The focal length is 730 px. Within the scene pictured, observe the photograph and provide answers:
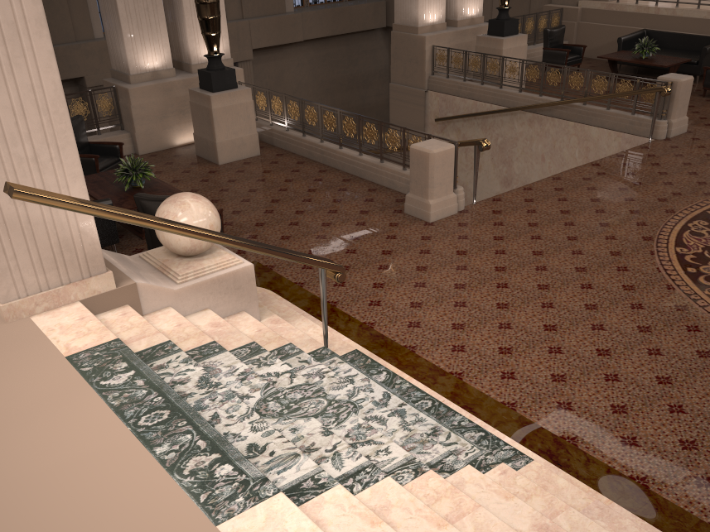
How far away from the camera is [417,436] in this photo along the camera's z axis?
4263mm

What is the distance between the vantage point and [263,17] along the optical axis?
772 inches

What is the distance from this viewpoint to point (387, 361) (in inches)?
231

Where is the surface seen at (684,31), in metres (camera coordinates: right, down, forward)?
(6.53, -4.58, 15.26)

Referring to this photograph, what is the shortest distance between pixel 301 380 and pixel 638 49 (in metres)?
12.3

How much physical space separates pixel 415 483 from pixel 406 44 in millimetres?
12324

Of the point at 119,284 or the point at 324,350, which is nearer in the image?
the point at 119,284

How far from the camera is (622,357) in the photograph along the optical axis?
19.0 feet

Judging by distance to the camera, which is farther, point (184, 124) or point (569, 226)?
point (184, 124)

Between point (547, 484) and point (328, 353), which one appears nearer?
point (547, 484)

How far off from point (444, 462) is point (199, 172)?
293 inches

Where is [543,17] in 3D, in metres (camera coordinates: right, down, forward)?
(4.11, -5.35, 16.81)

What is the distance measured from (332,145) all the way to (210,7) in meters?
2.39

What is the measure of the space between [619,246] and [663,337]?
6.16 ft

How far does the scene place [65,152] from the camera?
4609 mm

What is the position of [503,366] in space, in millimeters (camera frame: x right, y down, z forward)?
(1178, 794, 5749)

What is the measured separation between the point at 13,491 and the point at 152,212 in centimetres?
428

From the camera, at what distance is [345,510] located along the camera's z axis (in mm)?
3203

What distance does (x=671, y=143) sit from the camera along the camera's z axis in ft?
36.0

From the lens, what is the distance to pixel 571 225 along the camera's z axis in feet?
27.3

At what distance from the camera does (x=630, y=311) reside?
6.48m

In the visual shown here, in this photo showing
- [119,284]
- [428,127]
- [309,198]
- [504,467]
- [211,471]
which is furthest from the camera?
[428,127]

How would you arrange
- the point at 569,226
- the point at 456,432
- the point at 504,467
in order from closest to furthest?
the point at 504,467
the point at 456,432
the point at 569,226
